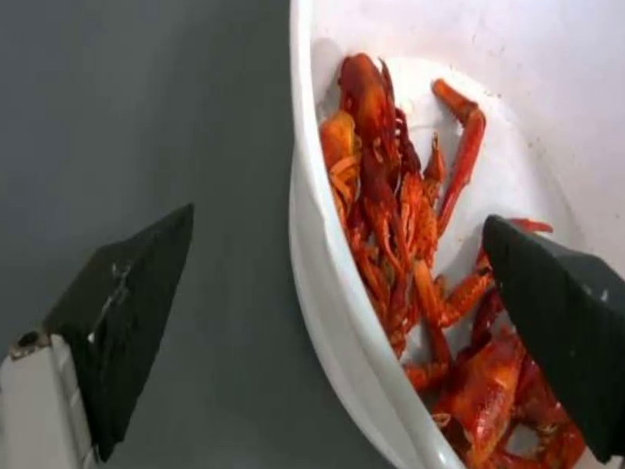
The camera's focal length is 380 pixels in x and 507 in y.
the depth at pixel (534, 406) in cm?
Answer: About 17.4cm.
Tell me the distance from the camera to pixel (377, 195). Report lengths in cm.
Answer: About 17.6cm.
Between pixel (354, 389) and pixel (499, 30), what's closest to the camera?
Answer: Pixel (354, 389).
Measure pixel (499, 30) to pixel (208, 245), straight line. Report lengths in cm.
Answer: About 19.5cm.
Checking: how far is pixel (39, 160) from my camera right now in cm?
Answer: About 17.1cm.
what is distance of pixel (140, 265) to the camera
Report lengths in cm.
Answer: About 9.4cm.
